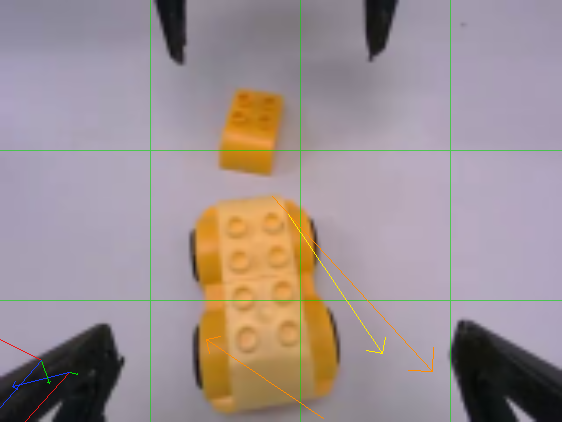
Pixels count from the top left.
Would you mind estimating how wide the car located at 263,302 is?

Somewhere near 52 mm.

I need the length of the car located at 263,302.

Somewhere around 90 mm.

